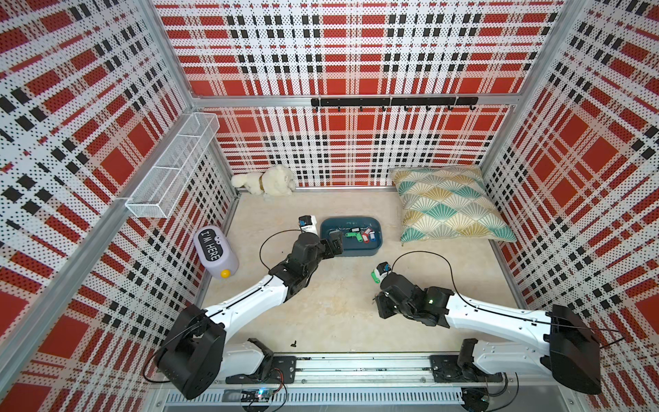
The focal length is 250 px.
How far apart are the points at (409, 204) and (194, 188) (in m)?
0.838
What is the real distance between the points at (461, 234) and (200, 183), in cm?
103.6
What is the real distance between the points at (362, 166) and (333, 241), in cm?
56.2
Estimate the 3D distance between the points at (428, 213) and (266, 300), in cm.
66.7
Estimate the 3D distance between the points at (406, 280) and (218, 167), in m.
0.947
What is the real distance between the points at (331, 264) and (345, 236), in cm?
13.6
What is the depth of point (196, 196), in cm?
97.7
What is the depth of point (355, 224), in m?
1.077
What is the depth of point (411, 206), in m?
0.998
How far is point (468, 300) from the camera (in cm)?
53.9
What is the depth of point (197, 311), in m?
0.446
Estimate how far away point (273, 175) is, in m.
1.143
